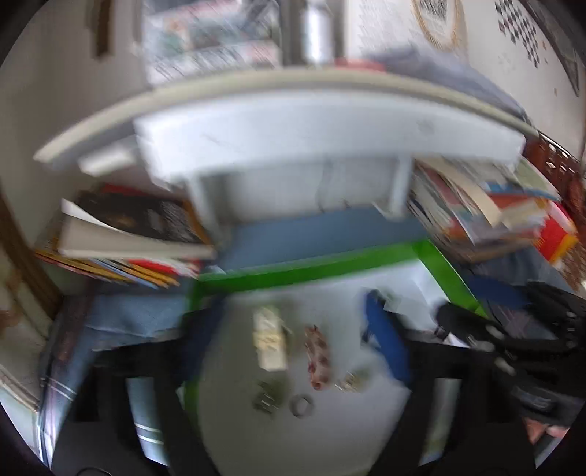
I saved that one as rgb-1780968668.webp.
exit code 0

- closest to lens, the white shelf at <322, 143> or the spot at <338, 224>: The white shelf at <322, 143>
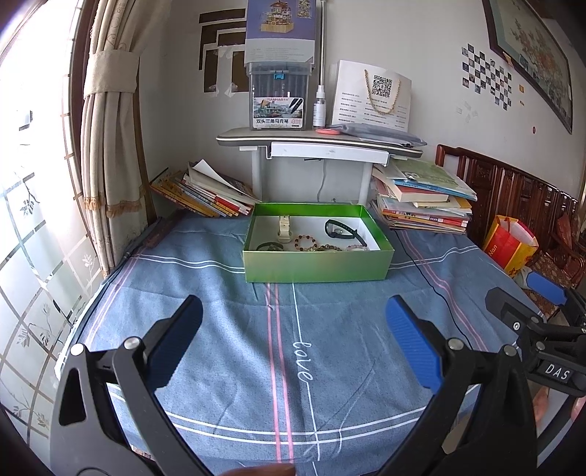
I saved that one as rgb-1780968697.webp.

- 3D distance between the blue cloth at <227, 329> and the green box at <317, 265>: 18.9 centimetres
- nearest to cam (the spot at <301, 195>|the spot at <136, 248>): The spot at <136, 248>
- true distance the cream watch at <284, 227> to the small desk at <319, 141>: 19.8 centimetres
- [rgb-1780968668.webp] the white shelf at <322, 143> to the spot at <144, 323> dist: 30.2 centimetres
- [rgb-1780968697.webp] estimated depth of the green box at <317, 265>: 39.4 centimetres
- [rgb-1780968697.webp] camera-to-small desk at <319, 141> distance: 41.9 centimetres
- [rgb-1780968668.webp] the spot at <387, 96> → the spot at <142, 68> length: 37.4 centimetres
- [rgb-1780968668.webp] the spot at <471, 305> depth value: 16.7 centimetres
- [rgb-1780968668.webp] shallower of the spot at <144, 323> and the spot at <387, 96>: The spot at <387, 96>
